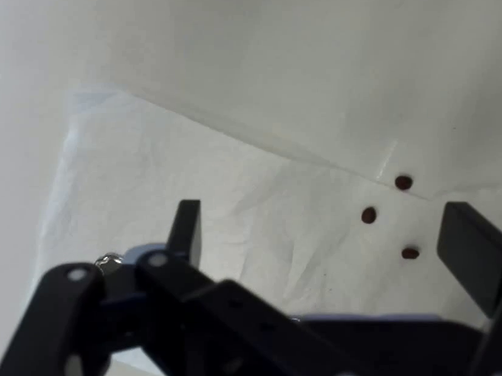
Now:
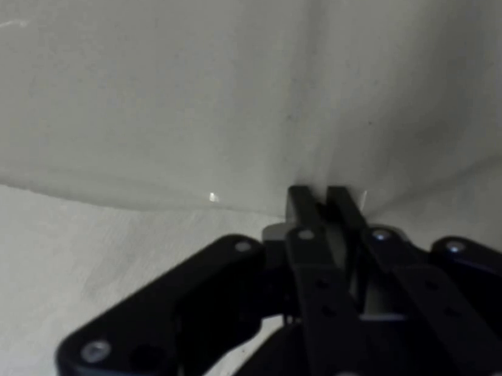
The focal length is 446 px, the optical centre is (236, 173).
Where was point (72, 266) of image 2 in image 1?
[228, 192]
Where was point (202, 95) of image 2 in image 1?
[353, 87]
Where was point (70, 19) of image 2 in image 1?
[280, 21]
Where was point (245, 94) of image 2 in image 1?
[382, 92]
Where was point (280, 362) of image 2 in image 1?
on the gripper
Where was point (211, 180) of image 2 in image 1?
[342, 147]
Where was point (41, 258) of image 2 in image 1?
[208, 182]
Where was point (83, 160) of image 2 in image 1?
[259, 118]
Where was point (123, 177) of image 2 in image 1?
[283, 134]
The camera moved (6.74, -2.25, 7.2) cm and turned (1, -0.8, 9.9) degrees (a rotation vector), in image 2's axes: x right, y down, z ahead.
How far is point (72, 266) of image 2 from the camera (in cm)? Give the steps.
Match in image 1: (228, 192)
Lens distortion: small
With the camera's turn undone = (228, 192) rotated by (-1, 0.8, -9.9) degrees = (238, 200)
Parallax in x = 238 - 72 = 166 px
Pixels from centre = 238 - 236 = 2 px
Depth = (focal length × move right - pixels from centre × move ahead) / parallax = (446 × 6.74 - 2 × 7.2) / 166 = (3006.04 - 14.4) / 166 = 2991.64 / 166 = 18.0 cm
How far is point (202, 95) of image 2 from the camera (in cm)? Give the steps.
Match in image 1: (353, 87)
Lens distortion: small
With the camera's turn undone = (353, 87) rotated by (-1, 0.8, -9.9) degrees = (343, 75)
Parallax in x = 343 - 202 = 141 px
Pixels from centre = 343 - 236 = 107 px
Depth = (focal length × move right - pixels from centre × move ahead) / parallax = (446 × 6.74 - 107 × 7.2) / 141 = (3006.04 - 770.4) / 141 = 2235.64 / 141 = 15.9 cm
